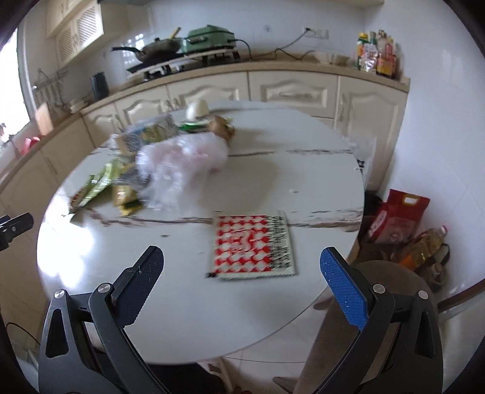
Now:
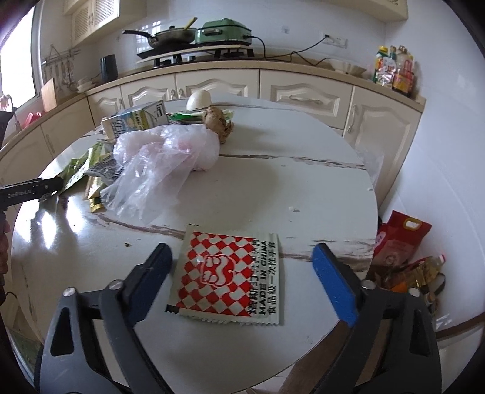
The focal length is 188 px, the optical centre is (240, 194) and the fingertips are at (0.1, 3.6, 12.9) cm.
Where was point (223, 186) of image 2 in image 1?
[236, 180]
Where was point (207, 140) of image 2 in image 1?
[218, 144]
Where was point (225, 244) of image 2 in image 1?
[245, 222]
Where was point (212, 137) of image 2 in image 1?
[221, 142]
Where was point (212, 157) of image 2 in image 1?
[223, 158]
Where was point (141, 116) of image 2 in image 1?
[154, 130]
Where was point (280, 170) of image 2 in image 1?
[279, 162]
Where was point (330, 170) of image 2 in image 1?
[320, 158]
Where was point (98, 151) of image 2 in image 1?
[116, 165]
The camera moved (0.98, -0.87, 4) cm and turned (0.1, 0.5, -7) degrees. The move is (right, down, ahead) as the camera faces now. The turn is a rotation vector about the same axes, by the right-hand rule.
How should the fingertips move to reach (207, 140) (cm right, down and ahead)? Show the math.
Same point in image 1: (218, 144)
Lens distortion: small
Corrected for the turn = (218, 144) rotated by (-0.1, -0.5, 7) degrees = (223, 142)
Shift in x = 223 − 207 = 16 px
Pixels from centre = 223 − 240 = -17 px
Depth = (focal length × move right − pixels from centre × move ahead) ÷ shift = (188 × 0.98 − (-17) × 4) ÷ 16 = (184.24 − (-68)) ÷ 16 = 252.24 ÷ 16 = 15.8 cm
Right of the camera ≈ -2.9 cm
Down from the camera ≈ -4.8 cm
From the fingertips = (right, down, depth) − fingertips = (-2.9, -4.8, 15.8) − (0.1, 3.6, 12.9) = (-3.0, -8.4, 2.9) cm
If I closed now, would that point be between the fingertips? no
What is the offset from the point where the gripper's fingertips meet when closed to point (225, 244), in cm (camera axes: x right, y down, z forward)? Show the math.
Same point in image 1: (245, 222)
Lens distortion: too large to triangulate
Estimated depth ≈ 12.1 cm
Right of the camera = (x − centre x) × depth ÷ focal length = (225 − 240) × 12.1 ÷ 188 = -1.0 cm
Down from the camera = (y − centre y) × depth ÷ focal length = (244 − 194) × 12.1 ÷ 188 = 3.2 cm
From the fingertips = (right, down, depth) − fingertips = (-1.0, 3.2, 12.1) − (0.1, 3.6, 12.9) = (-1.1, -0.4, -0.8) cm
If I closed now, would that point be between the fingertips? yes
